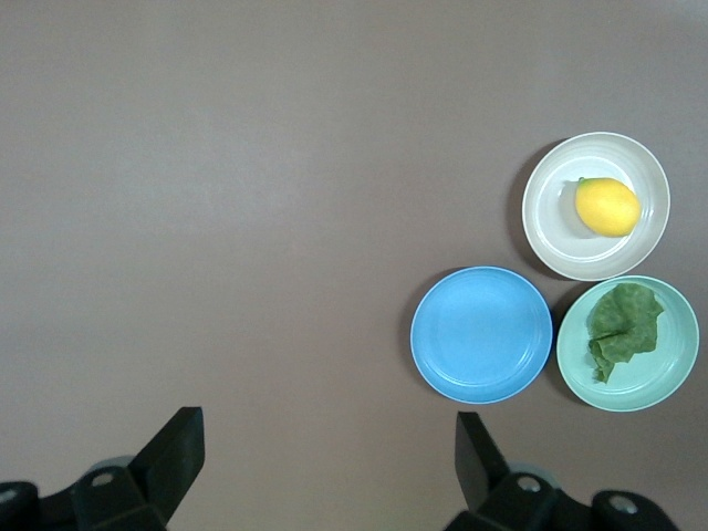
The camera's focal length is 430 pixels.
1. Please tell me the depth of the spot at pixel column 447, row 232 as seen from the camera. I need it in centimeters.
60.1 centimeters
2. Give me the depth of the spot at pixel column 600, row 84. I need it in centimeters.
57.2 centimeters
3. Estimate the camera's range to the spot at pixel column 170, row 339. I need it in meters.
0.626 meters
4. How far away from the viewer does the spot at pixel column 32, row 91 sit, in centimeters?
58.1 centimeters
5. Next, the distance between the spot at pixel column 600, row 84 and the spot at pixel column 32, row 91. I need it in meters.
0.770 meters
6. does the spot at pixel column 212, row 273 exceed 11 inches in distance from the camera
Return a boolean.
true
